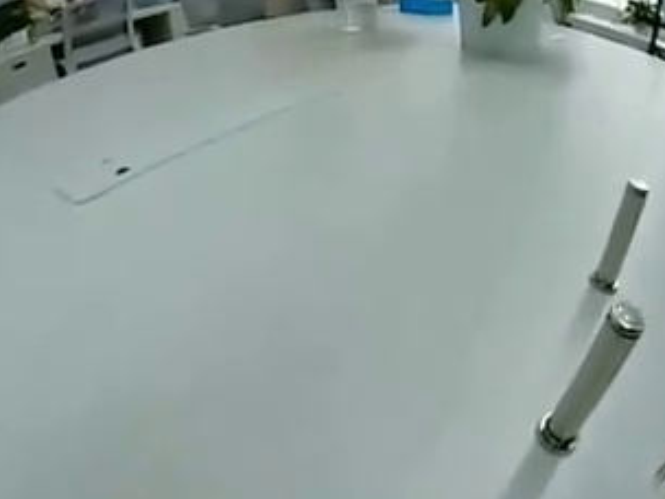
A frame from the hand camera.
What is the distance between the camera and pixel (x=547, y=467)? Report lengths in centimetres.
Maybe 13.1cm.
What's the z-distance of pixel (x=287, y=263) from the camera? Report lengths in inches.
Looks like 8.7in.
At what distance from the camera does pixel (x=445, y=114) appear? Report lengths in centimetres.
About 41.3cm from the camera.
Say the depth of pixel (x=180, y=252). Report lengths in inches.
I'd estimate 9.1in.
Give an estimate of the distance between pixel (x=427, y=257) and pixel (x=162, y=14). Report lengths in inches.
Roughly 117.0in.
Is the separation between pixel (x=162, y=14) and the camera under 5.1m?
yes
